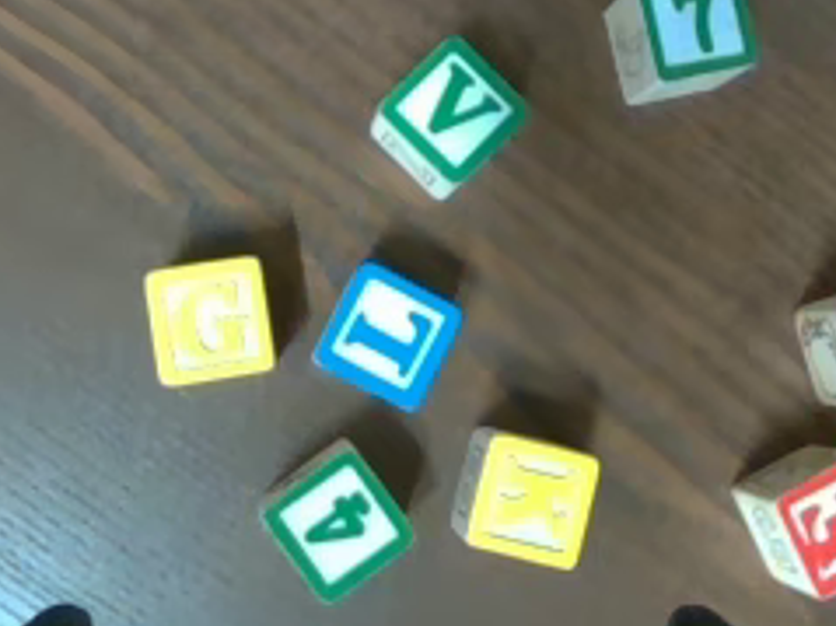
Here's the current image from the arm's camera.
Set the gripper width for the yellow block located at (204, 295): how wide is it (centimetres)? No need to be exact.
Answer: about 3 centimetres
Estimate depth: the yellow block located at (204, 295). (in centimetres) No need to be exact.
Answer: about 29 centimetres
